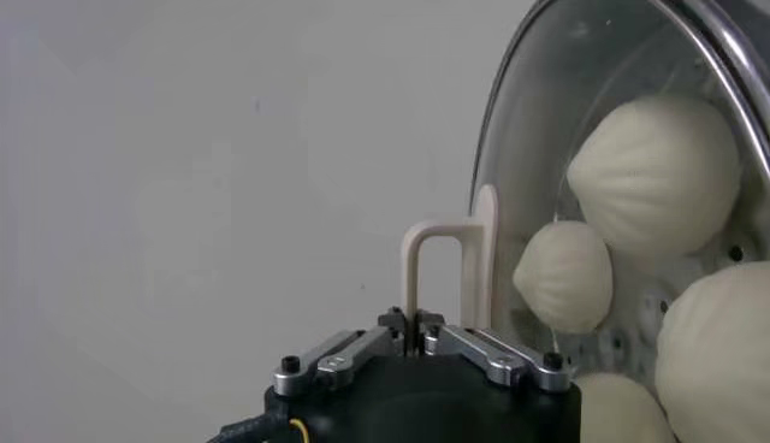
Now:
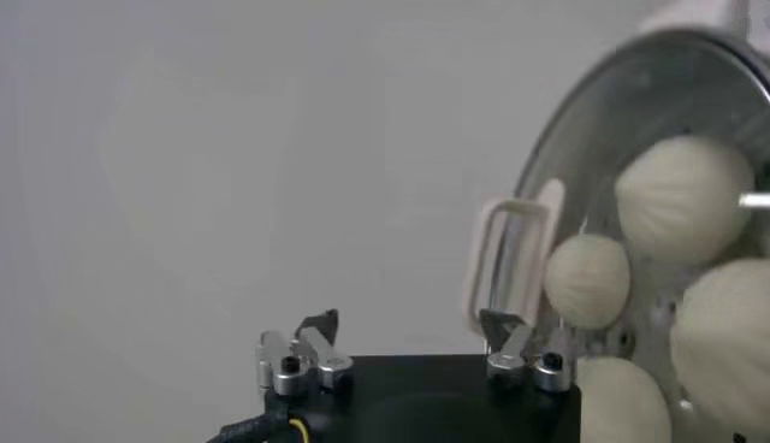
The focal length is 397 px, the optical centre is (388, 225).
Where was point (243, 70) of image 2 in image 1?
[174, 94]
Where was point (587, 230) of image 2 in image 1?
[563, 217]
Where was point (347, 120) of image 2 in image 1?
[295, 128]
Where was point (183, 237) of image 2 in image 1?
[149, 283]
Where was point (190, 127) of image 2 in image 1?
[131, 166]
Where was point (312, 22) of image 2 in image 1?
[236, 27]
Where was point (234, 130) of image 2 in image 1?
[177, 161]
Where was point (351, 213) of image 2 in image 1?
[319, 226]
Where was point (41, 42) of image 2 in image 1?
out of view
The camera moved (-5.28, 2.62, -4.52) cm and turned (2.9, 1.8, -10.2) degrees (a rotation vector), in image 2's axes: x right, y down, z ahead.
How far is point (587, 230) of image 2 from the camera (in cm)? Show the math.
In image 1: (563, 217)
Lens distortion: small
With the camera's turn undone = (563, 217) rotated by (-2.9, -1.8, 10.2) degrees = (546, 267)
Parallax in x = 546 − 587 = -41 px
Pixels from centre = 546 − 388 = 158 px
Depth = (focal length × move right − pixels from centre × move ahead) / parallax = (397 × (-5.28) − 158 × (-4.52)) / (-41) = (-2096.16 − (-714.16)) / (-41) = -1382 / (-41) = 33.7 cm
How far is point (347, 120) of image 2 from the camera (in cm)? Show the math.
In image 1: (295, 128)
Lens distortion: small
With the camera's turn undone = (295, 128) rotated by (-2.9, -1.8, 10.2) degrees = (300, 132)
Parallax in x = 300 − 347 = -47 px
Pixels from centre = 300 − 388 = -88 px
Depth = (focal length × move right − pixels from centre × move ahead) / parallax = (397 × (-5.28) − (-88) × (-4.52)) / (-47) = (-2096.16 − 397.76) / (-47) = -2493.92 / (-47) = 53.1 cm
